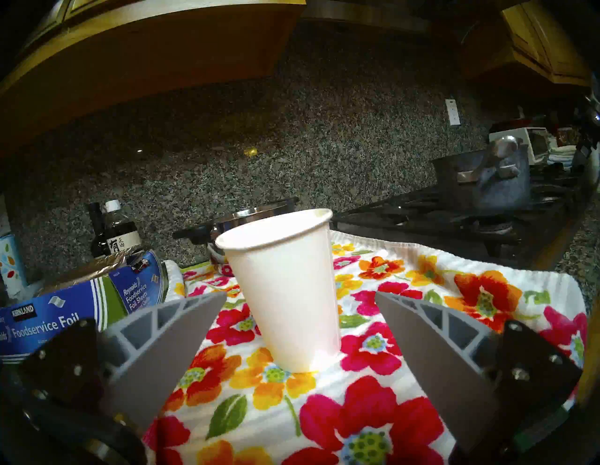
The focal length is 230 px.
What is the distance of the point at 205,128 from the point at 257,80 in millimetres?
201

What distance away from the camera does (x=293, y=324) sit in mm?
146

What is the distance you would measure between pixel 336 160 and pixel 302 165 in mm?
115

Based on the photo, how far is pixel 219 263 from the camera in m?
0.416

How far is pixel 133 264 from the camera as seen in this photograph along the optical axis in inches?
11.15

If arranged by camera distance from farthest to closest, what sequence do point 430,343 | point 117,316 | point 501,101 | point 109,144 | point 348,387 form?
point 501,101, point 109,144, point 117,316, point 348,387, point 430,343

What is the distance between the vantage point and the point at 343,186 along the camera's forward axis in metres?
0.718

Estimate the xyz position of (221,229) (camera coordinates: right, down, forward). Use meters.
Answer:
(-0.133, -0.007, 0.382)

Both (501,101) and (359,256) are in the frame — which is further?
(501,101)

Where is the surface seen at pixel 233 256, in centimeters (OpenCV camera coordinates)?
(-4.0, 1.4, 13.7)

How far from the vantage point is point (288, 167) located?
0.650 m

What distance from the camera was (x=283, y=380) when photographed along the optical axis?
0.157m

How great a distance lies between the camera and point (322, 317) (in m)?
0.152

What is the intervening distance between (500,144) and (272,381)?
0.268m

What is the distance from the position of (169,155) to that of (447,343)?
2.136 ft

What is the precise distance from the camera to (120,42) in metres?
0.293

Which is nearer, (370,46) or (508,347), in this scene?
(508,347)

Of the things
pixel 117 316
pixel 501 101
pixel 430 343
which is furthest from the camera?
pixel 501 101

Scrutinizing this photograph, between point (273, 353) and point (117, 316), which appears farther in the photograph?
point (117, 316)

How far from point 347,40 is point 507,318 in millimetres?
874

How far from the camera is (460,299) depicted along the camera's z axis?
191 millimetres

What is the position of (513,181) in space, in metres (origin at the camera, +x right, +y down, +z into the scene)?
(0.291, -0.072, 0.262)

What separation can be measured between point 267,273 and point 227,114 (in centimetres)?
58.6
